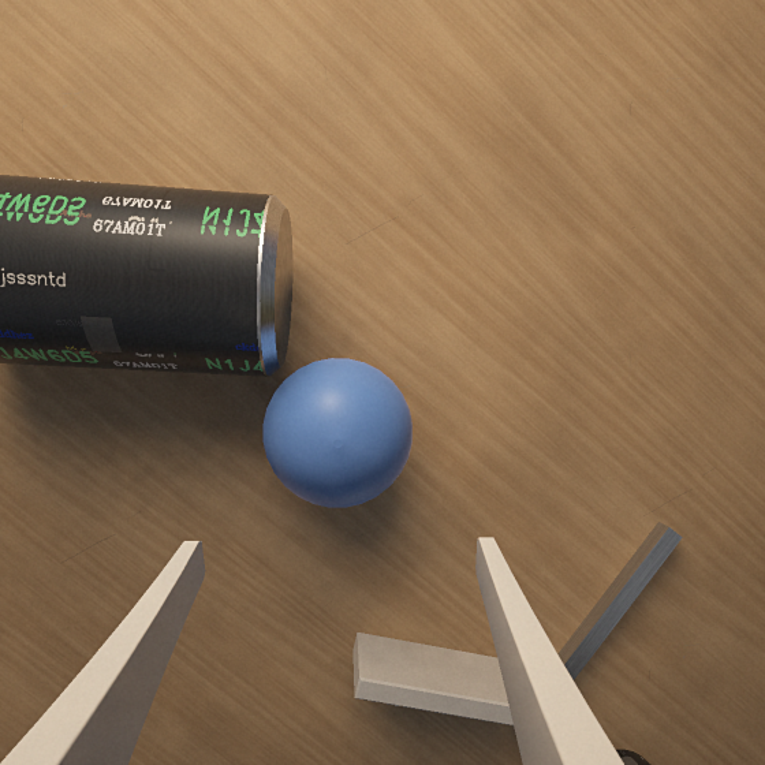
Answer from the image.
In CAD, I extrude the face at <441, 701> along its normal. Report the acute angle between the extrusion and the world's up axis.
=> 2°
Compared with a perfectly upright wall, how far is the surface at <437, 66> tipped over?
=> 90°
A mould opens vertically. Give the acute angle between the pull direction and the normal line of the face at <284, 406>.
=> 52°
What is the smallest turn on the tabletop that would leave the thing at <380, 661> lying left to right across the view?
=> 13°
